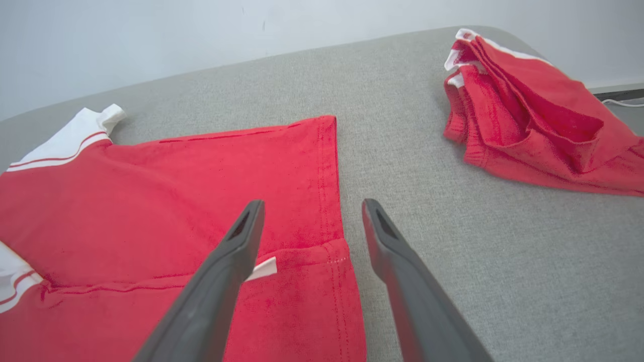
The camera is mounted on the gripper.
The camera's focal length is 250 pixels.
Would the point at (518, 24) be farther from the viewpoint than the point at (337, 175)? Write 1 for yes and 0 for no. 1
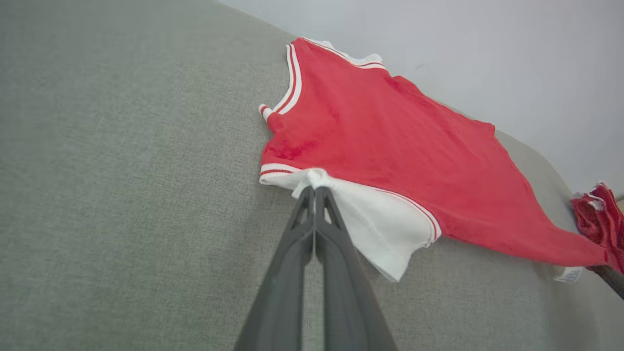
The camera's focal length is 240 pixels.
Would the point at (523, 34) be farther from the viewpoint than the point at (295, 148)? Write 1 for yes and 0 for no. 1
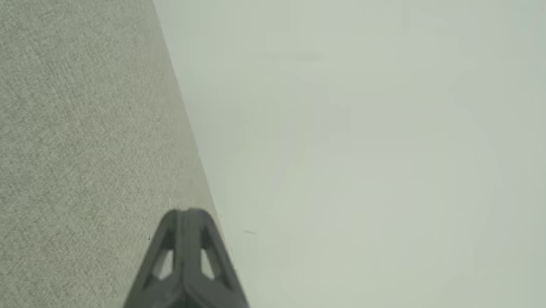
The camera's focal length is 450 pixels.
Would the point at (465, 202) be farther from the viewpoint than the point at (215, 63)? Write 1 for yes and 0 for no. 1
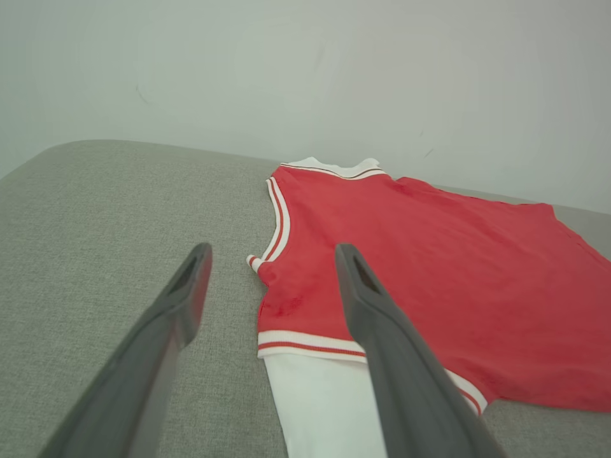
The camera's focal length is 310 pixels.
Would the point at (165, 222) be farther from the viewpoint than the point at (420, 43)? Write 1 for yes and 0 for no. 0
